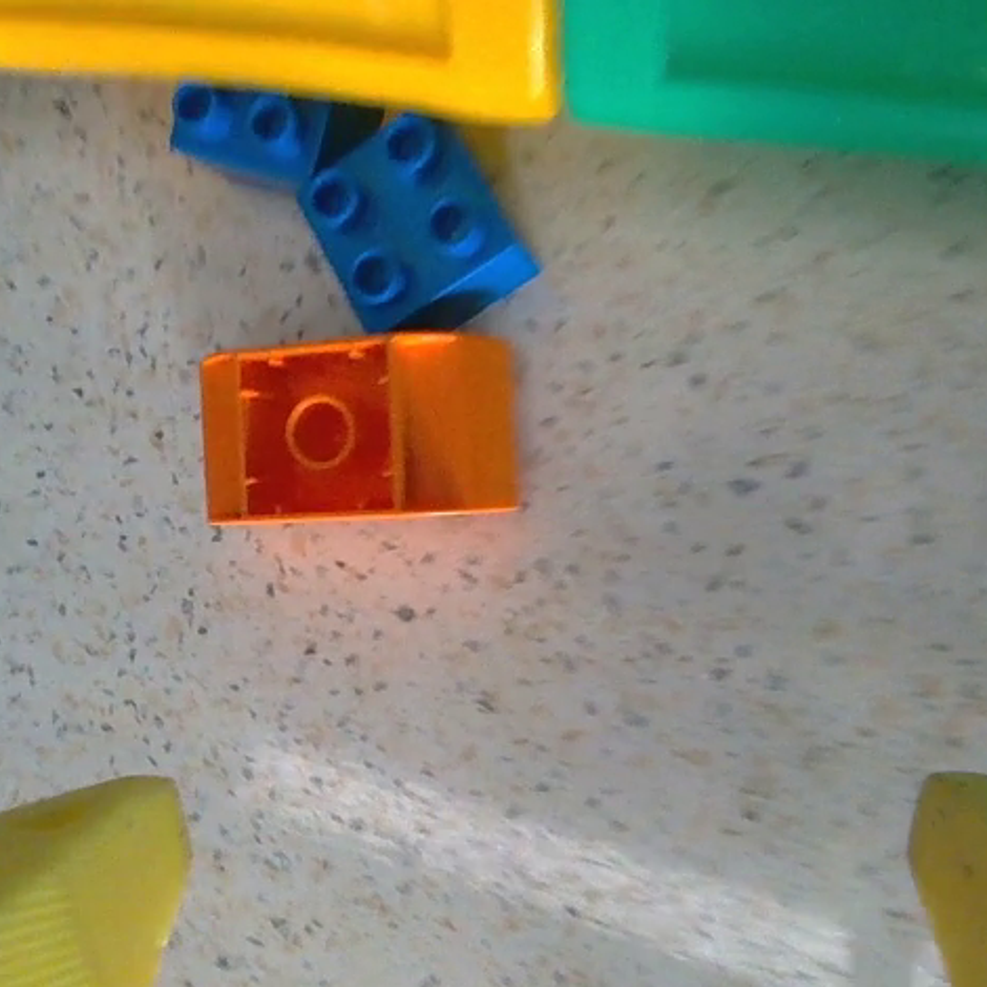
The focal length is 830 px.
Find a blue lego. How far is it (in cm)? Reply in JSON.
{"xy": [421, 246], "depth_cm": 14.2}
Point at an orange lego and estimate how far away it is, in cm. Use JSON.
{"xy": [379, 425], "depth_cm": 14.4}
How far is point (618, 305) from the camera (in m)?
0.155
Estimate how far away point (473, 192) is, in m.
0.141
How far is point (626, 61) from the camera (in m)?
0.115
